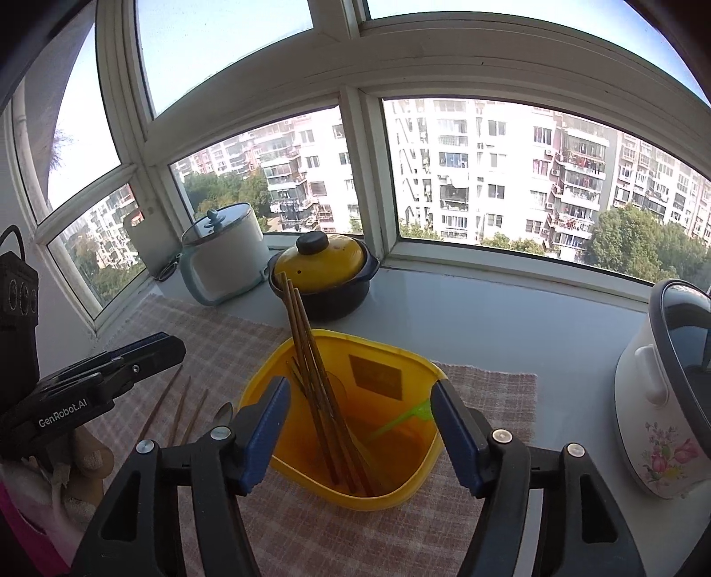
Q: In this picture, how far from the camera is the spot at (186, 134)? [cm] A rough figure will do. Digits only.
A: 46
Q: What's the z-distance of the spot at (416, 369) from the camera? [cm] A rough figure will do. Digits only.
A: 20
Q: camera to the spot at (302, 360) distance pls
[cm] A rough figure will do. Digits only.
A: 22
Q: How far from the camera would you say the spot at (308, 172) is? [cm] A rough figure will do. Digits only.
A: 51
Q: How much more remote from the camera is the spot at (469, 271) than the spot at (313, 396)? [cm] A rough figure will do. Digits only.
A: 25
